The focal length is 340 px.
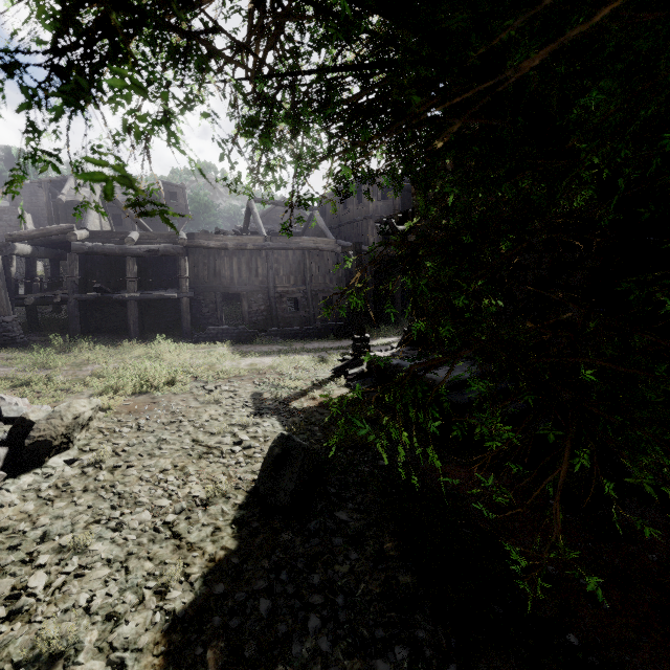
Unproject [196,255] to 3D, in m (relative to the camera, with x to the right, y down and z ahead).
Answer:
(-7.81, -4.45, 18.86)

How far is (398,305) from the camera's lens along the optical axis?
25016mm

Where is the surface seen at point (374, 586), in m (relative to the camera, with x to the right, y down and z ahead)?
(0.47, 2.99, 3.98)

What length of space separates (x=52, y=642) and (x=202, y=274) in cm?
1784

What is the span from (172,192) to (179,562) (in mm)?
37471

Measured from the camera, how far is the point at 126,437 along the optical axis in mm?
6906

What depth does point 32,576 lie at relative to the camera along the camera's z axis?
151 inches

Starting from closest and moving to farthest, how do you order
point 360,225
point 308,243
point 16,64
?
point 16,64 < point 308,243 < point 360,225

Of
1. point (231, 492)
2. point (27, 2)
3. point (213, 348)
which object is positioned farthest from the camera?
point (213, 348)

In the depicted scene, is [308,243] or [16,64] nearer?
[16,64]

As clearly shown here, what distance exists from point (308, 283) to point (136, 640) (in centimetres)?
1938

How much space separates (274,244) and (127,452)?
1617cm

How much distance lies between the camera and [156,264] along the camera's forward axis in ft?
59.5

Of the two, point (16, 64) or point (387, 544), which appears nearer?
point (16, 64)

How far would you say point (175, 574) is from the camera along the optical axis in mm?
3875

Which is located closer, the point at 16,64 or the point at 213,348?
the point at 16,64

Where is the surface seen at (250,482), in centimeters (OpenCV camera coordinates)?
(-144, 252, 573)

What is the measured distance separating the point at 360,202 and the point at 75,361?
20.0 meters

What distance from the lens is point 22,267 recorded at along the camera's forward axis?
31984 millimetres

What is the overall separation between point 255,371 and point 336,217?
19384 millimetres

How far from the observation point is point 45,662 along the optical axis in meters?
3.08

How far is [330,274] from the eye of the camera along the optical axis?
22.1 meters

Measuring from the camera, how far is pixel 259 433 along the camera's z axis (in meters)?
7.38
